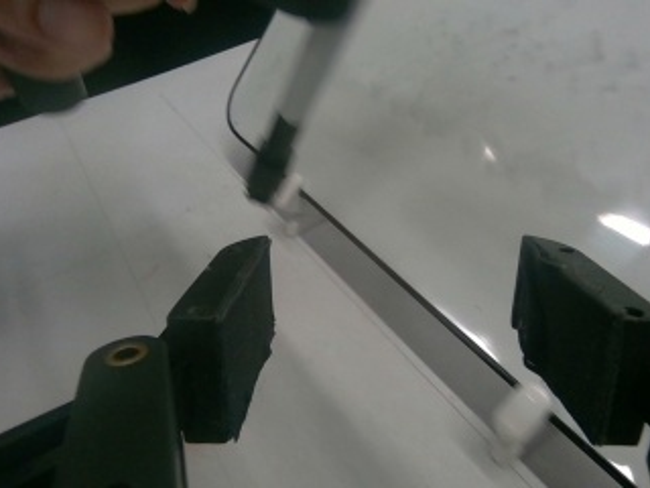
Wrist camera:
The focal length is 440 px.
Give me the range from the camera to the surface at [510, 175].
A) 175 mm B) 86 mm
A
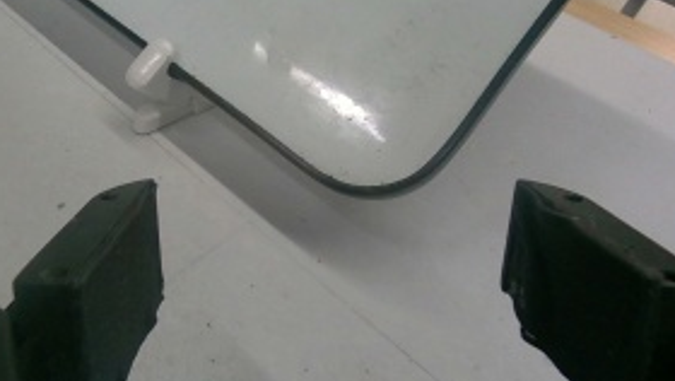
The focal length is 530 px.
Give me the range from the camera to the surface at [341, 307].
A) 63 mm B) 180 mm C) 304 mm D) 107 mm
B
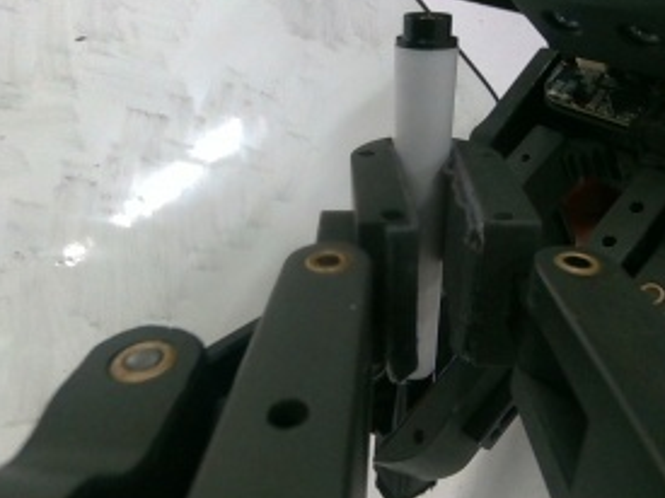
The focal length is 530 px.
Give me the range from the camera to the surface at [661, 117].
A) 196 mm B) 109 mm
B
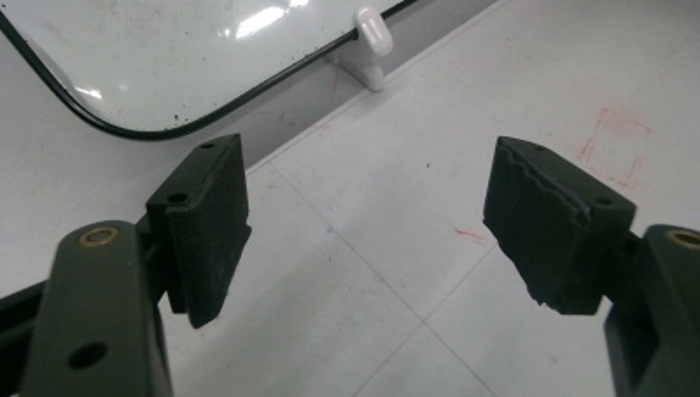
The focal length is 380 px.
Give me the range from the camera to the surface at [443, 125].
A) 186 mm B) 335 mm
A
